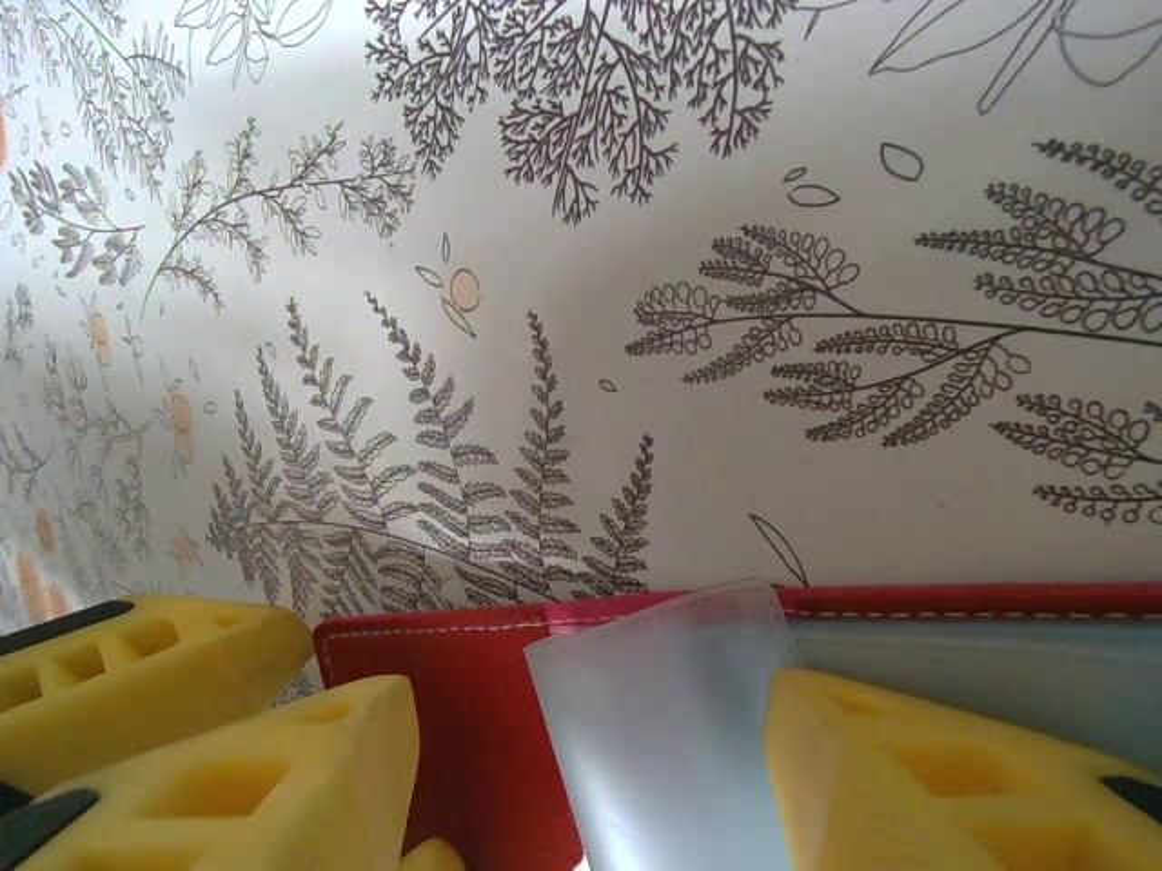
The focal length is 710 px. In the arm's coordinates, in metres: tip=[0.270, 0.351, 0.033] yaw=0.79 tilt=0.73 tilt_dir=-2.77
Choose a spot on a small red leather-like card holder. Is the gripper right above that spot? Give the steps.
Small red leather-like card holder: pixel (491, 793)
Where the gripper would land: (655, 663)
Error right in the image ≈ -0.038 m
Error up in the image ≈ -0.039 m
Image right, in the arm's axes = (cos(yaw), sin(yaw)) = (cos(0.79), sin(0.79)) = (0.704, 0.710)
Image up, in the arm's axes = (-sin(yaw), cos(yaw)) = (-0.710, 0.704)
Move = error right × image right + error up × image up = -0.038 × (0.704, 0.710) + (-0.039) × (-0.710, 0.704) = (0.001, -0.054) m
Target = tip + move = (0.270, 0.351) + (0.001, -0.054) = (0.271, 0.297) m
Distance to move = √(0.001² + (-0.054)²) = 0.054 m
Lined up (within 0.02 m)? 0.054 ≥ 0.02, so no
